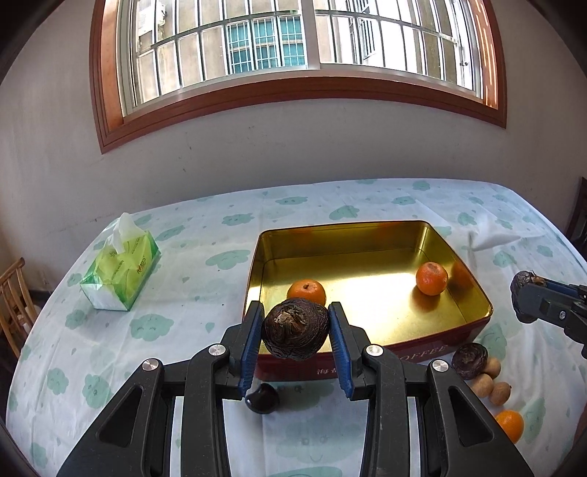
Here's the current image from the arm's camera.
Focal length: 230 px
The spot at (189, 313) — depth? Roughly is fine. Tell me briefly.
Depth: 10in.
I'm trying to tell which is farther from the camera, the spot at (181, 80) or the spot at (390, 91). Tell me briefly.
The spot at (181, 80) is further.
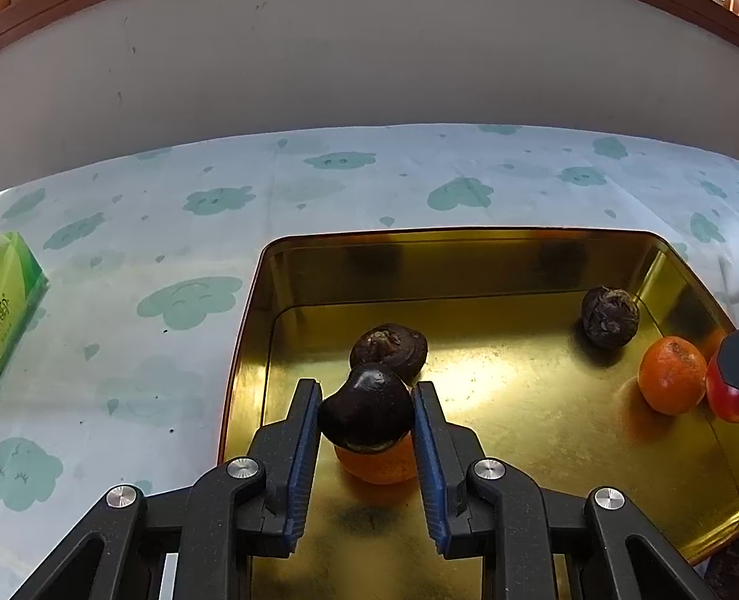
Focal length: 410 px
The spot at (412, 457) — depth? Roughly is fine. Tell me briefly.
Depth: 6in.
I'm trying to tell which is farther from the camera, the spot at (144, 356) or the spot at (527, 98). Tell me briefly.
The spot at (527, 98) is further.
